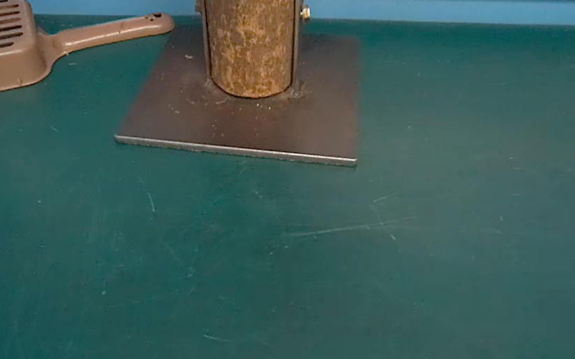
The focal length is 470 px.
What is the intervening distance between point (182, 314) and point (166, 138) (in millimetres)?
111

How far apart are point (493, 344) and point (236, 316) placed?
103 mm

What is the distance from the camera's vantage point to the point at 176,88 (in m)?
0.305

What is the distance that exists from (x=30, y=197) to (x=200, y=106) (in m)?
0.110

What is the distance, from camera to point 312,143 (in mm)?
270

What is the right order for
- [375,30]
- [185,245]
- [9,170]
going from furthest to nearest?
[375,30] → [9,170] → [185,245]

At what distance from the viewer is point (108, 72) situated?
0.326 meters

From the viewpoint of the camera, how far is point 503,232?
0.232 meters

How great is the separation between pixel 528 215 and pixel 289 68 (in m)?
0.154

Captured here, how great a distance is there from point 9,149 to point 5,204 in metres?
0.044

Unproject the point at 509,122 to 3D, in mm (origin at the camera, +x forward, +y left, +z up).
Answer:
(293, -130, 30)

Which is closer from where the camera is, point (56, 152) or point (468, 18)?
point (56, 152)

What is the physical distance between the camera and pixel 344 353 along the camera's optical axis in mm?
182

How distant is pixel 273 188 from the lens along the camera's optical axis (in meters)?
0.247

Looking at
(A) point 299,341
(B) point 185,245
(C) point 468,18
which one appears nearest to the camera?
(A) point 299,341

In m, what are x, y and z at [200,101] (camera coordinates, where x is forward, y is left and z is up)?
(0.295, 0.056, 0.045)

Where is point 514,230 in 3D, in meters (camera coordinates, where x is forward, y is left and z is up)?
(0.232, -0.107, -0.024)

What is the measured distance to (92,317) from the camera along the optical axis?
19.0 cm

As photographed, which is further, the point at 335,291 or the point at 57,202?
the point at 57,202

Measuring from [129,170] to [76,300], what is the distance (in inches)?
3.16

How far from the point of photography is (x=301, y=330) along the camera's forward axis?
0.618 feet

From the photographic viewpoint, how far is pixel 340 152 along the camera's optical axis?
26.5 cm
